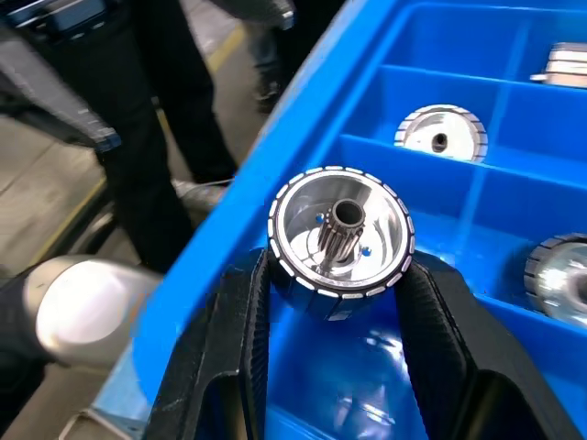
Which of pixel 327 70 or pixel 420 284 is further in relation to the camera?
pixel 327 70

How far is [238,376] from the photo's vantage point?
2.31 inches

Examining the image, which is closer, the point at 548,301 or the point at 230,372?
the point at 230,372

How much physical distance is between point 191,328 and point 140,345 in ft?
0.125

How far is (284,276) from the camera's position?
86 mm

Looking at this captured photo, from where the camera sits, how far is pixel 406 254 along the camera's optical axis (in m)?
0.086

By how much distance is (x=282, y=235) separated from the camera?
89 mm

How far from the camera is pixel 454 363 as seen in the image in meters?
0.063

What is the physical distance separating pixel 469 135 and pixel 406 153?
32 mm

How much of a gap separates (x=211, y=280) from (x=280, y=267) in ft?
0.093

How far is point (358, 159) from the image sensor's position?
146mm

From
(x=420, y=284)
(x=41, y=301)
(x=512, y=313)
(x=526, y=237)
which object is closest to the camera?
(x=420, y=284)

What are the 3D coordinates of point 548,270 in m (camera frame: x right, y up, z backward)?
(0.084, -0.016, -0.115)

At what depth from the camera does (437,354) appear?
0.227ft

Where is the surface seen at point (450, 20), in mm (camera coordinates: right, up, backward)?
(76, 94, -168)

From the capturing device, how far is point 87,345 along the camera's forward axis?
279 mm

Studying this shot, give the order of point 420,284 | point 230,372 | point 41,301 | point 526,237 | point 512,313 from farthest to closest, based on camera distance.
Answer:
point 41,301 → point 526,237 → point 512,313 → point 420,284 → point 230,372

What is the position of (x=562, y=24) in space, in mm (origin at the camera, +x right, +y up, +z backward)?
(118, 84, -153)

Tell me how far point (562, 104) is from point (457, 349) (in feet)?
0.440

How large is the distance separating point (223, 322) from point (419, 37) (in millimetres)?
173

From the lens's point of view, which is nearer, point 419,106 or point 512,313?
point 512,313

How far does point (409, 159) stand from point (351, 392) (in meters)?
0.087

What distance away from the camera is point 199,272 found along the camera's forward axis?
0.105m
